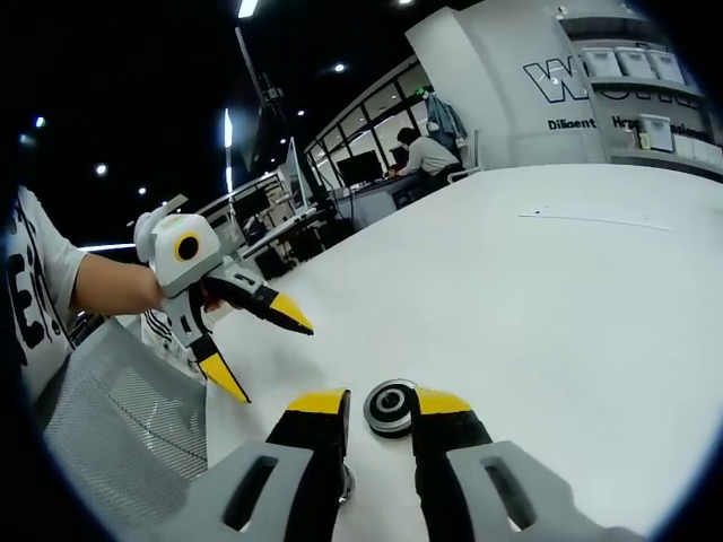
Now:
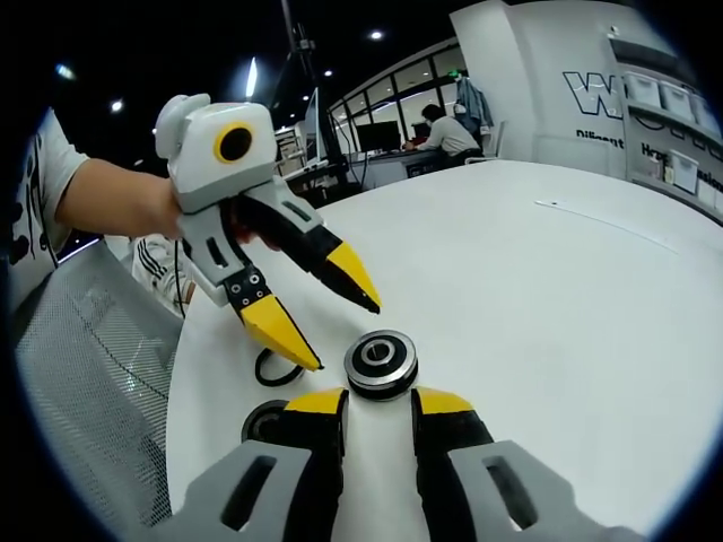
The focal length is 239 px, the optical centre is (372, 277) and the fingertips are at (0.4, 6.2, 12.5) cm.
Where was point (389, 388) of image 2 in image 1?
[401, 429]
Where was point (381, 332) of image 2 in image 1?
[391, 381]
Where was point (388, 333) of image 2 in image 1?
[397, 382]
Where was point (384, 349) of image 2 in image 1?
[395, 397]
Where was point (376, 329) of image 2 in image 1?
[386, 379]
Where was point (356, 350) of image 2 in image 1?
[372, 400]
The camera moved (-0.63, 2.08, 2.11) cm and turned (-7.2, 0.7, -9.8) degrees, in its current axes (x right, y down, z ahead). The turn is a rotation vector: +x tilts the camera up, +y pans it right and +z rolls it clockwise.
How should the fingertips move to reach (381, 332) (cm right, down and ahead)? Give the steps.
Same point in image 1: (391, 381)
Lens distortion: too large to triangulate
Depth by eye ≈ 14.4 cm
Right of the camera = (x - centre x) × depth / focal length = (381 - 372) × 14.4 / 239 = 0.5 cm
Down from the camera = (y - centre y) × depth / focal length = (332 - 277) × 14.4 / 239 = 3.3 cm
Offset = (right, down, depth) - fingertips = (0.5, 3.3, 14.4) - (0.4, 6.2, 12.5) = (0.1, -2.9, 1.9) cm
Between the fingers? no
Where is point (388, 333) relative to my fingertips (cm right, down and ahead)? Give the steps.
Same point in image 1: (397, 382)
Lens distortion: too large to triangulate
Depth by eye ≈ 14.2 cm
Right of the camera = (x - centre x) × depth / focal length = (388 - 372) × 14.2 / 239 = 1.0 cm
Down from the camera = (y - centre y) × depth / focal length = (333 - 277) × 14.2 / 239 = 3.3 cm
Offset = (right, down, depth) - fingertips = (1.0, 3.3, 14.2) - (0.4, 6.2, 12.5) = (0.6, -2.9, 1.7) cm
Between the fingers? no
